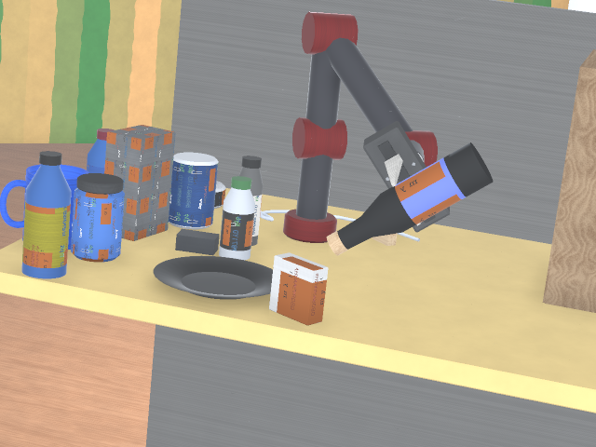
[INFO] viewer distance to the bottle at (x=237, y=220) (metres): 2.0
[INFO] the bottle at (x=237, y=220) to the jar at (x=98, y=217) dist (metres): 0.2
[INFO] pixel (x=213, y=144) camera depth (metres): 2.6
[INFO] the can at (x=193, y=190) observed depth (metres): 2.1
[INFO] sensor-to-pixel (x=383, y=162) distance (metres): 1.9
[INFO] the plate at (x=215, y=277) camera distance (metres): 1.9
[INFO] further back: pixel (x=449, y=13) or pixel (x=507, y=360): pixel (x=449, y=13)
